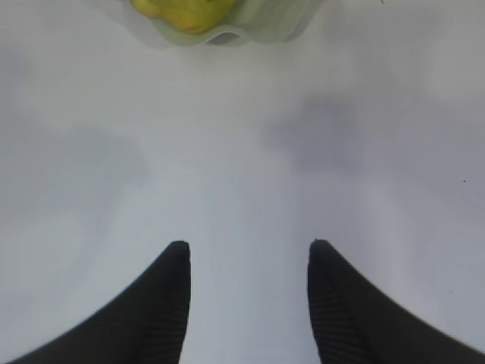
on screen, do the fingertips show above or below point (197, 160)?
The fingertips appear below point (197, 160) in the frame.
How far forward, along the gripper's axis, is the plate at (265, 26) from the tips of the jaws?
Approx. 26.2 cm.
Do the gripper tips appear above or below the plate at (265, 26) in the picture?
In the picture, the gripper tips are below the plate at (265, 26).
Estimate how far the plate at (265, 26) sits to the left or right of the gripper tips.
Maybe 1.7 cm to the right.
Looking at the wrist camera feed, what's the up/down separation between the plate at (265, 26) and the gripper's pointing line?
That's 7.2 cm up, gripper frame.
